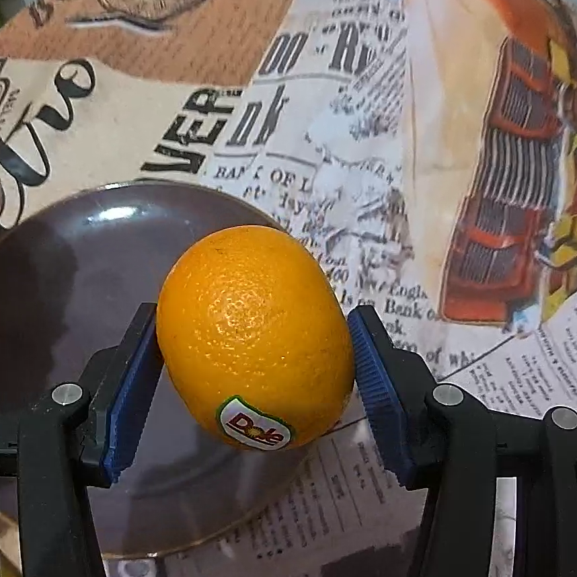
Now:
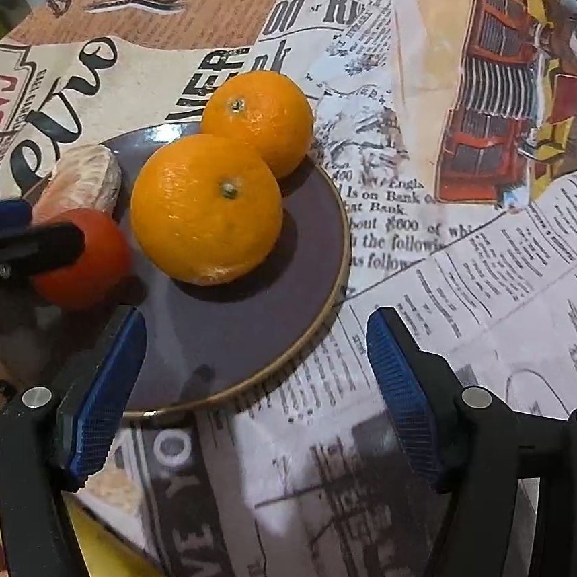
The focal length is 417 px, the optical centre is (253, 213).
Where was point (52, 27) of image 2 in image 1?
[30, 39]
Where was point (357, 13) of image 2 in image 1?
[367, 60]
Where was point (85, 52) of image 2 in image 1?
[61, 76]
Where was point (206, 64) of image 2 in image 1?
[191, 105]
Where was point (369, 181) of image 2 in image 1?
[367, 285]
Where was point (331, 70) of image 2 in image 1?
[334, 131]
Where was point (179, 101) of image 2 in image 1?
[158, 149]
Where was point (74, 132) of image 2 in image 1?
[42, 173]
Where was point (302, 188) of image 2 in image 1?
hidden
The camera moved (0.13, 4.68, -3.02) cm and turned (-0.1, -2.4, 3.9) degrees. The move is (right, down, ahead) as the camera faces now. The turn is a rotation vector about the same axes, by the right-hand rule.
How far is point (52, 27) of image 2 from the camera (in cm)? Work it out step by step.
In image 1: (30, 39)
Lens distortion: too large to triangulate
Depth ≈ 40.6 cm
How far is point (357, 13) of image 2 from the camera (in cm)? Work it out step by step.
In image 1: (367, 60)
Lens distortion: too large to triangulate
Depth ≈ 30.6 cm
